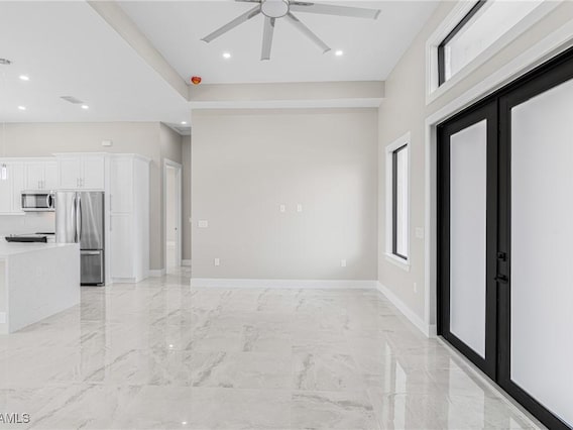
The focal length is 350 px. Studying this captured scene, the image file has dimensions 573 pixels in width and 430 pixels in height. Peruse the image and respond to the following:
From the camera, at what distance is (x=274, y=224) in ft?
19.9

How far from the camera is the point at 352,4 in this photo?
11.7 feet

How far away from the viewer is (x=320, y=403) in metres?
2.42

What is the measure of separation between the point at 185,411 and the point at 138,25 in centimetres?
384

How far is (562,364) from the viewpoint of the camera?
2.04m

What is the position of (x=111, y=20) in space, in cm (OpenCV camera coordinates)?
(-168, -186, 336)

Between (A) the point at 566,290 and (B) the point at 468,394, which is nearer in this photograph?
(A) the point at 566,290

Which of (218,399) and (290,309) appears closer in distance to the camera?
(218,399)

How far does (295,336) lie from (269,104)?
378cm

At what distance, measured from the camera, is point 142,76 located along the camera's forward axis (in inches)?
183

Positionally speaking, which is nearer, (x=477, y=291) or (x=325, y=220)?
(x=477, y=291)

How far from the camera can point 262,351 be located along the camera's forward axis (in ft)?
10.8

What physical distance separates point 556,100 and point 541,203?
613 mm

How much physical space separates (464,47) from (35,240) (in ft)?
20.8

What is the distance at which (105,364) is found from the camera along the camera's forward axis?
118 inches

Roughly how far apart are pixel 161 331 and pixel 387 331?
2.47 meters

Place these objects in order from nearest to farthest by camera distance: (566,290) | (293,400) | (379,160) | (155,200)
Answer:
1. (566,290)
2. (293,400)
3. (379,160)
4. (155,200)

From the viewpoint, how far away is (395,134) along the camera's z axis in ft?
16.3

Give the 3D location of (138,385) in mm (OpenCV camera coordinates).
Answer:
(-1113, 1279, 2643)

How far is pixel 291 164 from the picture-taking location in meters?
6.06

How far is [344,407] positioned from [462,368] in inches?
48.6

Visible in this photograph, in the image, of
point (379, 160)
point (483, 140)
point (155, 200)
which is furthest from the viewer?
point (155, 200)

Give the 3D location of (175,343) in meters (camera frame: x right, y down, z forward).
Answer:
(-1.10, 1.27, 3.48)
